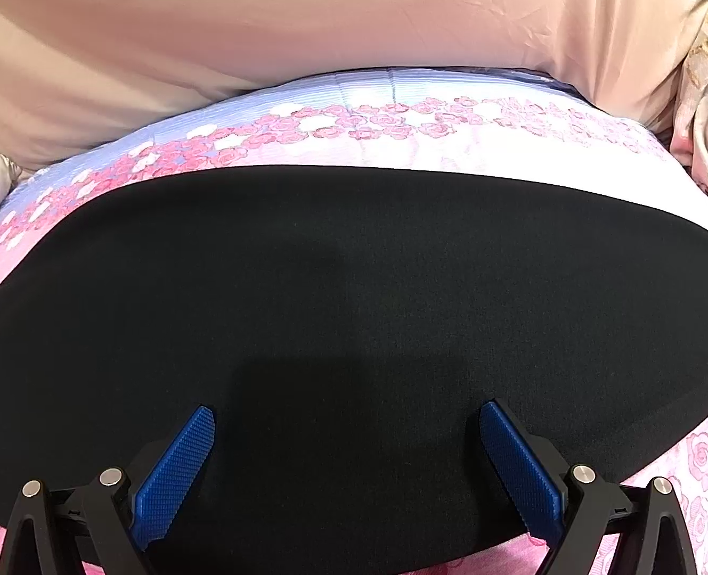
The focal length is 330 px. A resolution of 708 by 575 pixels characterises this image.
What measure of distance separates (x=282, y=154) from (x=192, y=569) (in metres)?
0.29

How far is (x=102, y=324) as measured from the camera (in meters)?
0.14

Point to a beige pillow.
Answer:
(259, 26)

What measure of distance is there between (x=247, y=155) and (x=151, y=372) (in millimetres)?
220

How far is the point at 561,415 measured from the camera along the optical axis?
0.10 metres

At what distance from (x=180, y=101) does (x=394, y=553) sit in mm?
525

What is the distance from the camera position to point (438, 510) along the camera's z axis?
90mm

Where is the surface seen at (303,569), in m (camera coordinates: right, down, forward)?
(-0.016, 0.092, 0.077)

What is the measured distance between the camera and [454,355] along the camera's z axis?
125mm

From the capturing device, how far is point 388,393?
11.7 centimetres

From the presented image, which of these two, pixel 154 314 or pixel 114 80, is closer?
pixel 154 314

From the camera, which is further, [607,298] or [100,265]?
[100,265]

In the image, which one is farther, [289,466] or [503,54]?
[503,54]

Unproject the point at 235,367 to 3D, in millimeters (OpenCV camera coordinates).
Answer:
(-49, 32, 126)

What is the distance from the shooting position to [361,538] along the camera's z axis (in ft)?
0.28

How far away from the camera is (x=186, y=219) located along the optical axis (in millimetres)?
177

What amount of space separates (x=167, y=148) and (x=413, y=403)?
37.9 centimetres

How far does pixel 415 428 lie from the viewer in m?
0.11
